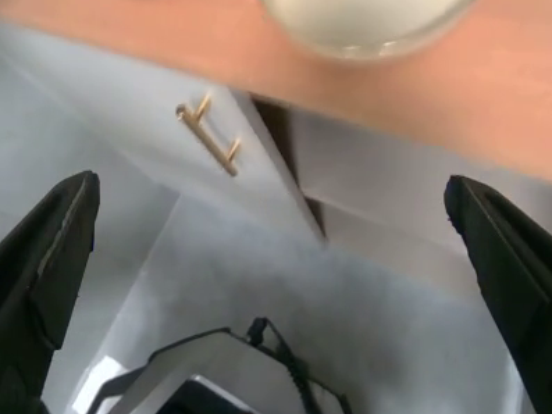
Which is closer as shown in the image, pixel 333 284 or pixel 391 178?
pixel 391 178

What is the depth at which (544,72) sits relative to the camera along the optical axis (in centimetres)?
26.9

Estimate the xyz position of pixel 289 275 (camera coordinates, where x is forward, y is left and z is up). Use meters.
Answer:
(1.034, -0.030, -0.155)

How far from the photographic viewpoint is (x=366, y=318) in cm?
95.6

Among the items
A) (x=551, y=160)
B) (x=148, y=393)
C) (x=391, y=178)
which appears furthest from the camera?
(x=148, y=393)

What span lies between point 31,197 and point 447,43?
680mm

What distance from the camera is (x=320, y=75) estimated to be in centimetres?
29.8

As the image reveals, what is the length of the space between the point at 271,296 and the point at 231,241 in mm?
166

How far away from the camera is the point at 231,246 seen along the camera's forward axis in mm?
1092

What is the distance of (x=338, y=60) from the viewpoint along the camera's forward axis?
296mm

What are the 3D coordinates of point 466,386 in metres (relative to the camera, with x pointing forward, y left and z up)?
(0.864, -0.347, -0.329)

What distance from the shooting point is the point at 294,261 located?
40.87 inches

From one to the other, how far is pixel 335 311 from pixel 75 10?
2.555 ft

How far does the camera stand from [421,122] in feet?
0.891

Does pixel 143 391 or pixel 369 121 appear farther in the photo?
pixel 143 391

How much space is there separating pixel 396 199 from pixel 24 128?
22.09 inches

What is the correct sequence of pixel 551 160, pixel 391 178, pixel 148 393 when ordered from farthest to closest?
pixel 148 393
pixel 391 178
pixel 551 160

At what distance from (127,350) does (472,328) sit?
0.780 m

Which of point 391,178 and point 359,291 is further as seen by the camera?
point 359,291

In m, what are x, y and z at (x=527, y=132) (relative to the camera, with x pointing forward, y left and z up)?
(0.257, -0.136, 0.041)

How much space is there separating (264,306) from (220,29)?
0.789m

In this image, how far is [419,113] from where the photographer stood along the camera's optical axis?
0.274 m

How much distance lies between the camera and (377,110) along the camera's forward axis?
28.0 cm
